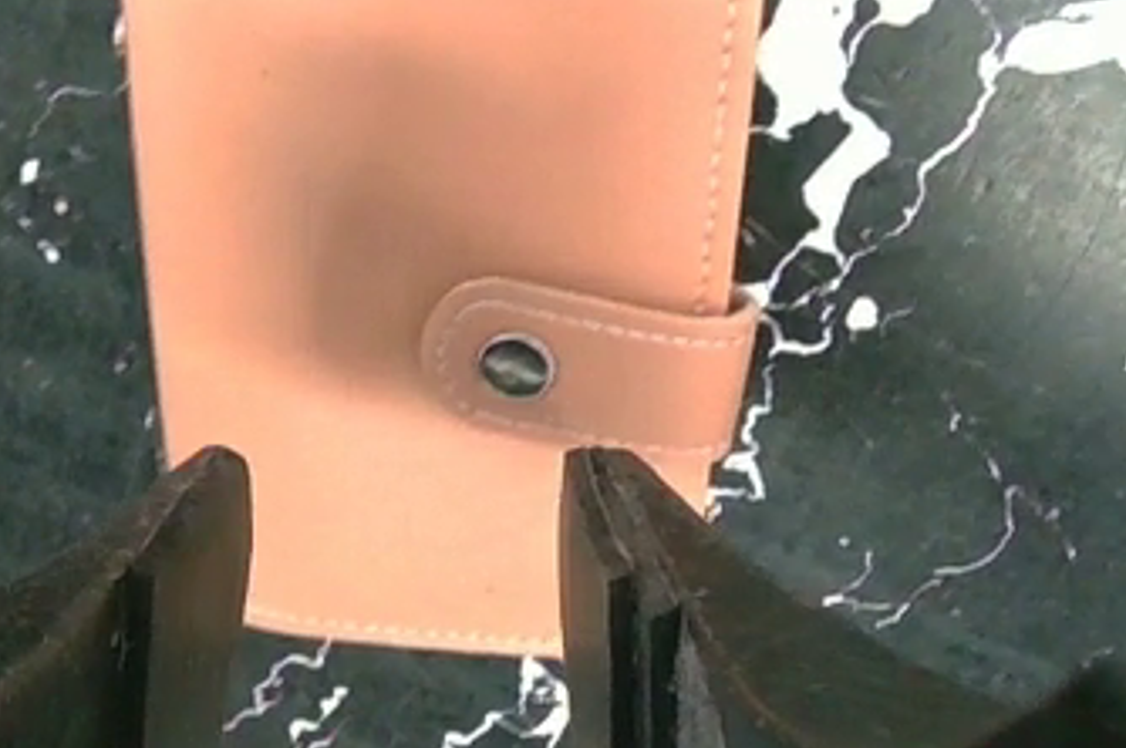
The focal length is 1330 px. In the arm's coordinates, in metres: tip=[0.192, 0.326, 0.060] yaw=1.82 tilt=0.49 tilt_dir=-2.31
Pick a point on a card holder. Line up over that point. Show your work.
Card holder: pixel (439, 149)
Going straight down, the gripper lands at: (456, 376)
Gap right in the image: about -0.003 m
Gap up in the image: about 0.030 m
Image right, in the arm's axes = (cos(yaw), sin(yaw)) = (cos(1.82), sin(1.82)) = (-0.247, 0.969)
Image up, in the arm's axes = (-sin(yaw), cos(yaw)) = (-0.969, -0.247)
Move = gap right * image right + gap up * image up = -0.003 * (-0.247, 0.969) + 0.030 * (-0.969, -0.247) = (-0.028, -0.010) m
Target = tip + move = (0.192, 0.326) + (-0.028, -0.010) = (0.164, 0.316) m
Length of the move = sqrt((-0.028)^2 + (-0.010)^2) = 0.030 m
Already lined up (within 0.02 m)? 0.030 >= 0.02, so no
